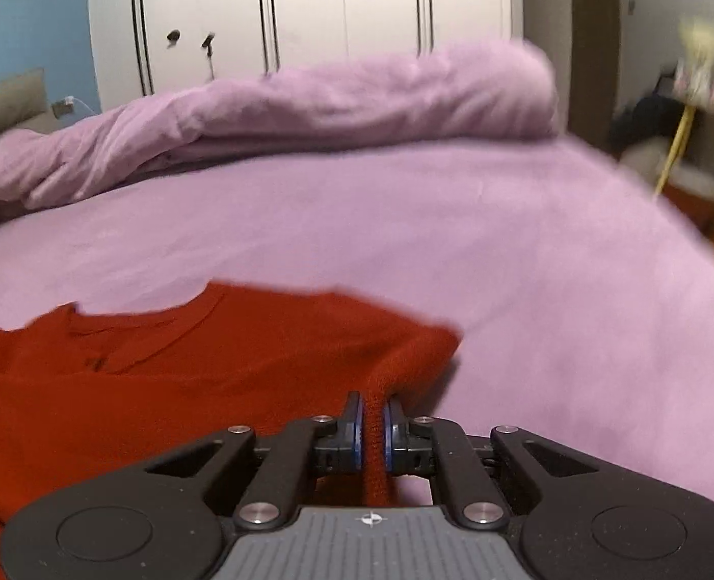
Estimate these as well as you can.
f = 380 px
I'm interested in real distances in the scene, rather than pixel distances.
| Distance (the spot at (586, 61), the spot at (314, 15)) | 2.463 metres |
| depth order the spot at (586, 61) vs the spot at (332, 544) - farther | The spot at (586, 61) |
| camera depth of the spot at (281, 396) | 0.175 metres |
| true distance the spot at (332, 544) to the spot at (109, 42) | 2.699 metres |
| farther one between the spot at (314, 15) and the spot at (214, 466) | The spot at (314, 15) |
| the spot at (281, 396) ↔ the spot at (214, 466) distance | 0.108 metres |
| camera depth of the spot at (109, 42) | 1.596 metres |
